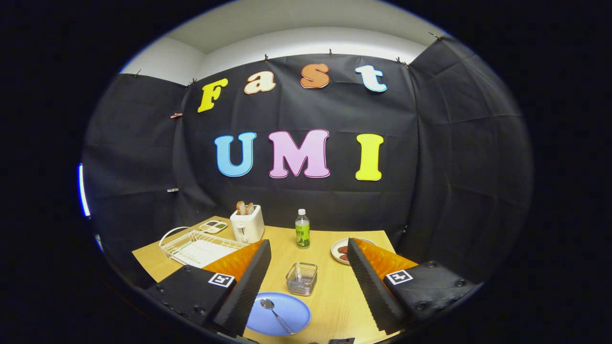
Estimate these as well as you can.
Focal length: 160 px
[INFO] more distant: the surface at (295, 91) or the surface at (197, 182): the surface at (197, 182)
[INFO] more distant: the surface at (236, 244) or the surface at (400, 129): the surface at (400, 129)
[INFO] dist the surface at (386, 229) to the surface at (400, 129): 30.0 inches
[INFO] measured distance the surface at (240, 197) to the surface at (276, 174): 12.5 inches
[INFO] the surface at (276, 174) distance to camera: 36.3 inches
